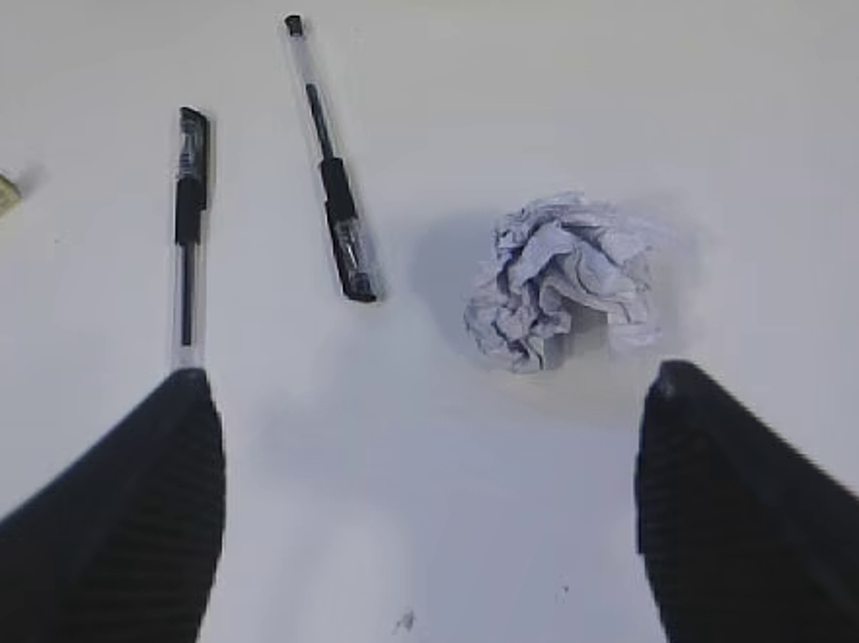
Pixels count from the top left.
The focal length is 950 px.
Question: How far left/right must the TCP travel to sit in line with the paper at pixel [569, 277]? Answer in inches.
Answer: right: 2.1

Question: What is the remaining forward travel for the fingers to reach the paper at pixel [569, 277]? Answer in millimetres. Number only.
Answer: 188

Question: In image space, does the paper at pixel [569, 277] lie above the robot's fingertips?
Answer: yes

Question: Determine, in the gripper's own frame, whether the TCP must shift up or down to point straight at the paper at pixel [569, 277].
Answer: down

